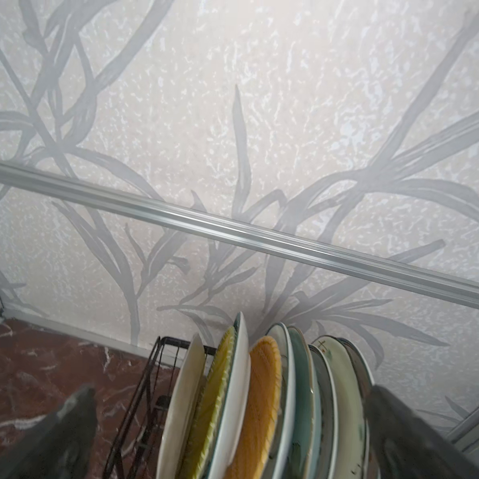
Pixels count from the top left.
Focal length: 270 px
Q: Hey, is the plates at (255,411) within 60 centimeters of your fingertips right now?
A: yep
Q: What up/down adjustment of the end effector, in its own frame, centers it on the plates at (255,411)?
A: 20.4 centimeters down
